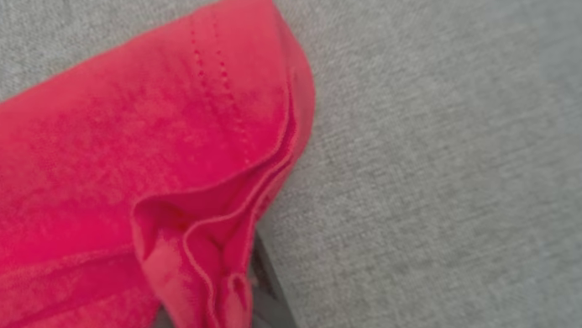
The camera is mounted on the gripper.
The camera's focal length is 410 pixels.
Query: What depth does the camera see pixel (157, 127) at, in centimetres?
Result: approx. 8.6 cm
Query: Give me the range from the camera to pixel (96, 217). In centimetres, please.
Result: approx. 8.4 cm
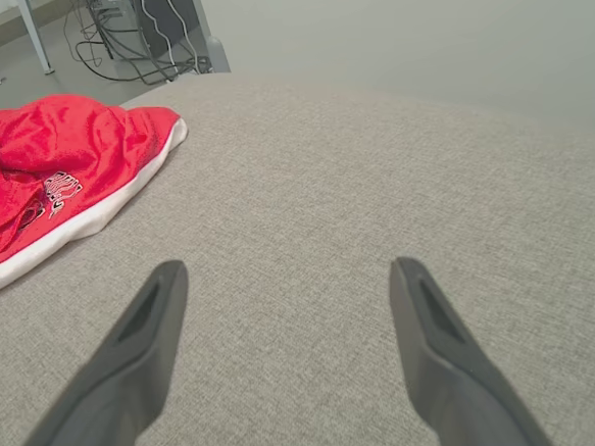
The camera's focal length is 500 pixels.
Query: What depth does the camera see pixel (299, 358) at, in centimetres?
Result: approx. 20.7 cm
Query: Give me the range from the camera to pixel (27, 113). In centimetres, please.
Result: approx. 40.0 cm
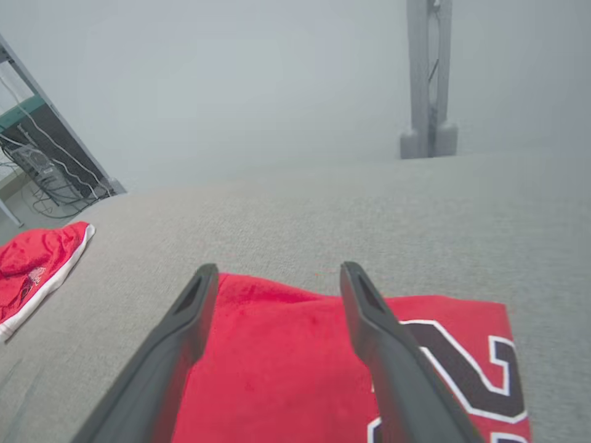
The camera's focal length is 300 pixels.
Query: What depth does the camera see pixel (79, 250) at, in centimetres?
Result: approx. 41.8 cm
Query: Give me the range from the camera to pixel (476, 77). In centimetres, please.
Result: approx. 60.2 cm
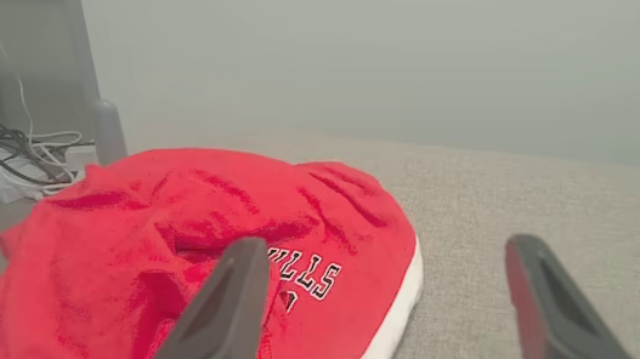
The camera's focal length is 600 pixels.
Query: What depth does the camera see pixel (90, 257) at, in centimetres?
Result: approx. 27.2 cm
Query: Give me the range from the camera to pixel (249, 78). In centimetres, please.
Result: approx. 87.0 cm
